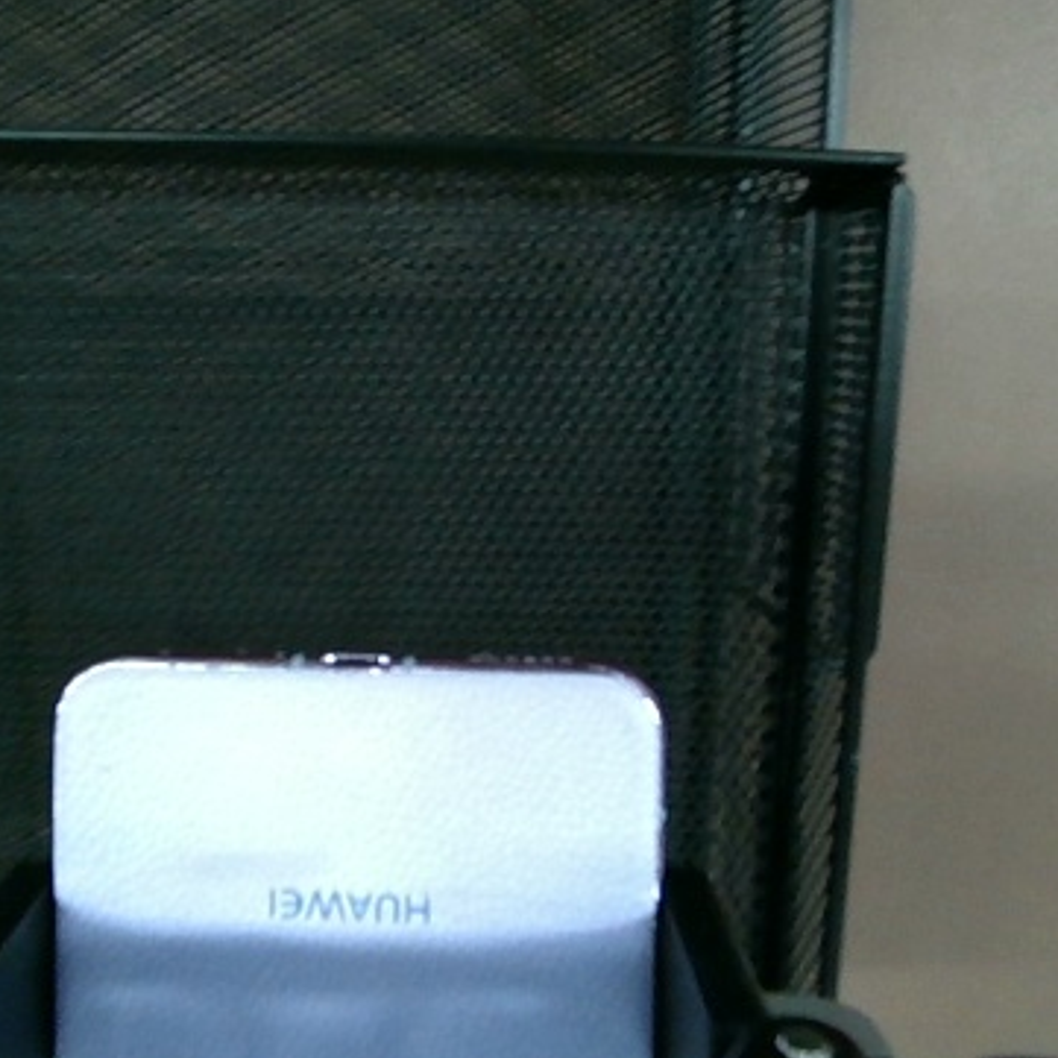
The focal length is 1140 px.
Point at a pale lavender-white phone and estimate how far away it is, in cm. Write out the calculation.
Location: (356, 889)
Edge pixels: (60, 927), (652, 927)
Span in the image = 652 - 60 = 592 px
True span ≈ 7.4 cm
Distance = focal length × true span / span in the image = 1140 × 7.4 / 592 = 14.2 cm
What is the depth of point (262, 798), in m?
0.142
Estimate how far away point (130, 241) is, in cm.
32.5
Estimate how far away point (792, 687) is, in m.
0.222
